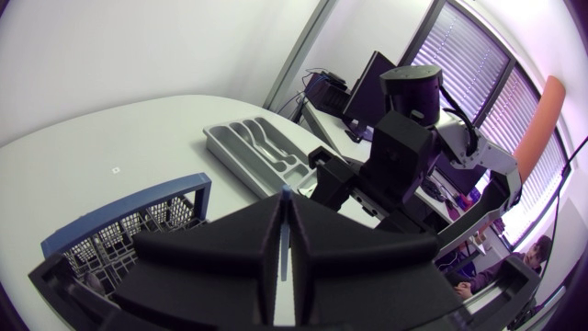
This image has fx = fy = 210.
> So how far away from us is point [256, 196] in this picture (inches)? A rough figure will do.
21
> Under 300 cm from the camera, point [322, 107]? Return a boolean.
true
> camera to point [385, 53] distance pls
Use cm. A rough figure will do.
176
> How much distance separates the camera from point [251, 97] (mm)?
1264
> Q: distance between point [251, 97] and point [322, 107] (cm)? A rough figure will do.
48
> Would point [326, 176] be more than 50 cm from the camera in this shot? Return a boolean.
false
